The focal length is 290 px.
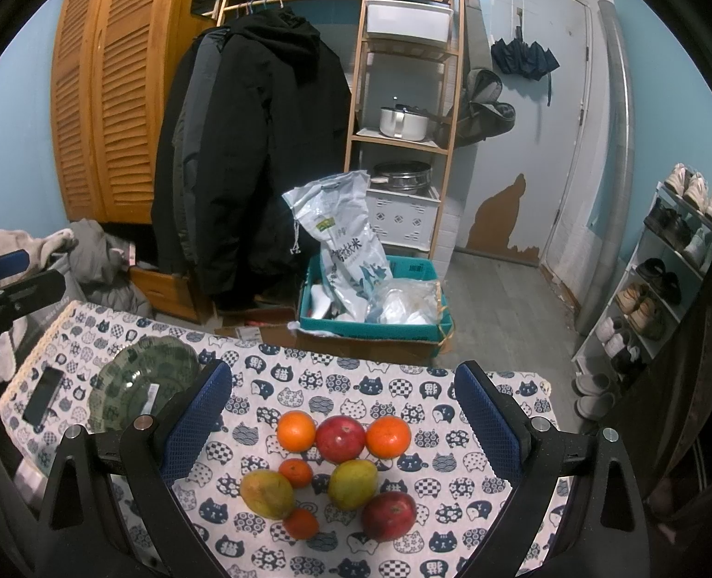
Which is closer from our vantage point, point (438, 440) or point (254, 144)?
point (438, 440)

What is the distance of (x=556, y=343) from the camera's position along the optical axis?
1.118m

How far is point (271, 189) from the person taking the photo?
2.124ft

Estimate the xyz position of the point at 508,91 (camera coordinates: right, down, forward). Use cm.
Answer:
(84.4, -106.3, 110.2)

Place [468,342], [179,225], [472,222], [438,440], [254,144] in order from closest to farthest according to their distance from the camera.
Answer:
1. [438,440]
2. [254,144]
3. [179,225]
4. [468,342]
5. [472,222]

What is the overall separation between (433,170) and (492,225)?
0.872 meters

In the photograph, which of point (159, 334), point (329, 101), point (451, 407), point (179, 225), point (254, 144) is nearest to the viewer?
point (451, 407)

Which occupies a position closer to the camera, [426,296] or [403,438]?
[403,438]

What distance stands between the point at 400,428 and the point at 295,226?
45.5 cm

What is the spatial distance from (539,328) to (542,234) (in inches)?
29.12

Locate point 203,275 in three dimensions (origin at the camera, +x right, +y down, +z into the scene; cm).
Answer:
(-39.8, -3.4, 66.8)

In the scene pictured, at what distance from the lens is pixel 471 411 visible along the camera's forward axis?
0.093 m

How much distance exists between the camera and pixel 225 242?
642 mm

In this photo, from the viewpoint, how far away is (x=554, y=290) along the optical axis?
4.885 feet

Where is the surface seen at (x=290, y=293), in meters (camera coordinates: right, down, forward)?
(-0.240, 0.016, 1.028)

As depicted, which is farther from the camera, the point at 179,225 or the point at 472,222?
the point at 472,222

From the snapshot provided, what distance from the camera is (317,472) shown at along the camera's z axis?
13.49 inches

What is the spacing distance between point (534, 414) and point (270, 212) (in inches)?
29.75

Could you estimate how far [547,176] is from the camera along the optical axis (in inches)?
53.14

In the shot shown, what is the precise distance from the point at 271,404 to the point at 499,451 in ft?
1.356

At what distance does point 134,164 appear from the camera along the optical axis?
62.7cm

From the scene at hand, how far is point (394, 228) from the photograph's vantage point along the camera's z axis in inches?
32.36

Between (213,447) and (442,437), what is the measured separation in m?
0.353
